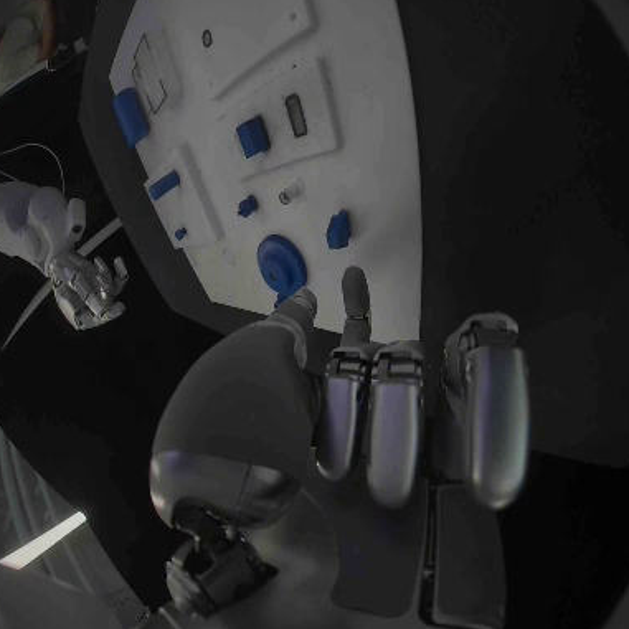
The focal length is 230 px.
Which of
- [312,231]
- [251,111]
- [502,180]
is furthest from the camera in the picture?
[312,231]

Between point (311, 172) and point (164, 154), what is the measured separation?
0.756 feet

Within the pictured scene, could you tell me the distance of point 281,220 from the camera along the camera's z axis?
21.4cm

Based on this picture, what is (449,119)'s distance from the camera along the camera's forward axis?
0.330ft

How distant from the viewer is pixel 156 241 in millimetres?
443

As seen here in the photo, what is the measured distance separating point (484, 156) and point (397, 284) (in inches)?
4.20

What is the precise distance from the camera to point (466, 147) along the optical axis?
0.343 ft

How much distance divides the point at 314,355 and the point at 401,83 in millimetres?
294

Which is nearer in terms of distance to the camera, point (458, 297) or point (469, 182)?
point (469, 182)

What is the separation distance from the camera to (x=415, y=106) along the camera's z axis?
0.350 feet

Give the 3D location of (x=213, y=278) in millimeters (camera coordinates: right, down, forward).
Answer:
(-177, -52, 375)

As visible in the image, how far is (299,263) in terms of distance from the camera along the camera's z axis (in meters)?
0.227

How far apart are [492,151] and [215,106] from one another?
22.1cm

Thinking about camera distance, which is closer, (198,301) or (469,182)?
(469,182)

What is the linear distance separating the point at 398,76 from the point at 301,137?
7.4 cm

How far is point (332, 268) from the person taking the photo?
0.710ft

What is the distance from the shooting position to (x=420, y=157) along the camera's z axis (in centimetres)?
12.4

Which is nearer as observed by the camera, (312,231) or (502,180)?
(502,180)

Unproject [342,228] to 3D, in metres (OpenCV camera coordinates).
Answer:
(0.021, -0.052, 0.166)

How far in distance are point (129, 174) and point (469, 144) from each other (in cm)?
54.3

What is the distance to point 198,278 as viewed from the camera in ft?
1.344

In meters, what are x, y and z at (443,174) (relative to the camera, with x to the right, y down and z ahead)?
(0.083, -0.073, 0.122)

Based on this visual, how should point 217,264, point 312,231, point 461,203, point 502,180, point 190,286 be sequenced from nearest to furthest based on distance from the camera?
point 502,180 < point 461,203 < point 312,231 < point 217,264 < point 190,286
